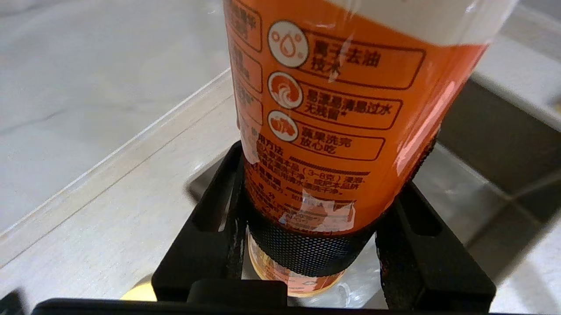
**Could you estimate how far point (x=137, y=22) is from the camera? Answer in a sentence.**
Seen from the camera, point (x=137, y=22) lies at a depth of 14.1 in.

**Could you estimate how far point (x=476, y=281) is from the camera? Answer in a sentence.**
The distance from the camera to point (x=476, y=281) comes out to 2.4 in.

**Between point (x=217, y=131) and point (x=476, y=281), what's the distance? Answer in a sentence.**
The real-world distance between point (x=217, y=131) and point (x=476, y=281) is approximately 19.1 in.

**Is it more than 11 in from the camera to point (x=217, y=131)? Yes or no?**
Yes

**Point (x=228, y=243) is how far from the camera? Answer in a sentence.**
Point (x=228, y=243) sits 2.7 in from the camera.

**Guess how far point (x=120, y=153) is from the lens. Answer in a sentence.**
The distance between the lens and point (x=120, y=153) is 18.6 in.

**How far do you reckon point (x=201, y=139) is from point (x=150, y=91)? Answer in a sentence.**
A string stretched from point (x=201, y=139) to point (x=150, y=91) would measure 4.6 in.

